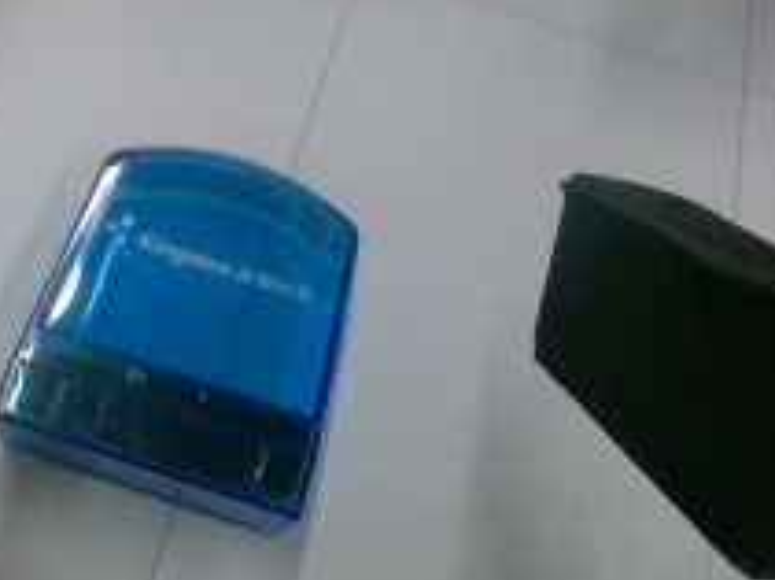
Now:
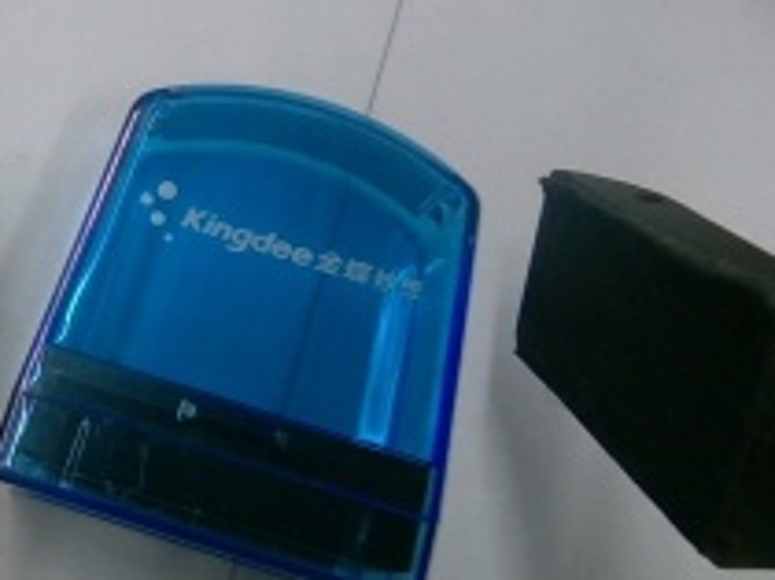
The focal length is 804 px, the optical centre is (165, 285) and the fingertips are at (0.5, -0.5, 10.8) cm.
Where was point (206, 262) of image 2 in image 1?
[156, 273]
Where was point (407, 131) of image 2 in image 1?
[314, 185]
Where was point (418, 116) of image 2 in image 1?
[328, 175]
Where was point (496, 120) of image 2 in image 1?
[391, 180]
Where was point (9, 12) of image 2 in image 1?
[11, 94]
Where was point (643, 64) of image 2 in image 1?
[508, 139]
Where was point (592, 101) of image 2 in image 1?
[466, 166]
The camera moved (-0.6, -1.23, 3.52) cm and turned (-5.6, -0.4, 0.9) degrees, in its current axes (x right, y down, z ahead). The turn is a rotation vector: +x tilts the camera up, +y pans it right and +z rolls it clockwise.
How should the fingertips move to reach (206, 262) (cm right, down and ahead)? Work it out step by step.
Same point in image 1: (156, 273)
Lens distortion: small
Corrected for the turn = (156, 273) rotated by (5.6, 0.4, -0.9) degrees = (161, 194)
Disparity in y = 194 - 262 = -68 px
Pixels from centre = 194 - 285 = -91 px
Depth = (focal length * move down - pixels from centre * move ahead) / disparity = (804 * (-1.23) - (-91) * 3.52) / (-68) = (-988.92 - (-320.32)) / (-68) = -668.6 / (-68) = 9.8 cm
Right of the camera = (x - centre x) * depth / focal length = (206 - 165) * 9.8 / 804 = 0.5 cm
Down from the camera = (y - centre y) * depth / focal length = (262 - 285) * 9.8 / 804 = -0.3 cm
From the fingertips = (right, down, depth) - fingertips = (0.5, -0.3, 9.8) - (0.5, -0.5, 10.8) = (0.0, 0.2, -1.0) cm
Between the fingers? yes
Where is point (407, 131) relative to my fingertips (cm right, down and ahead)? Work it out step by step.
Same point in image 1: (314, 185)
Lens distortion: small
Corrected for the turn = (314, 185) rotated by (5.6, 0.4, -0.9) degrees = (320, 101)
Disparity in x = 320 - 407 = -87 px
Pixels from centre = 320 - 165 = 155 px
Depth = (focal length * move right - pixels from centre * move ahead) / disparity = (804 * (-0.6) - 155 * 3.52) / (-87) = (-482.4 - 545.6) / (-87) = -1028 / (-87) = 11.8 cm
Right of the camera = (x - centre x) * depth / focal length = (407 - 165) * 11.8 / 804 = 3.6 cm
Down from the camera = (y - centre y) * depth / focal length = (131 - 285) * 11.8 / 804 = -2.3 cm
From the fingertips = (right, down, depth) - fingertips = (3.6, -2.3, 11.8) - (0.5, -0.5, 10.8) = (3.1, -1.8, 1.0) cm
Between the fingers? no
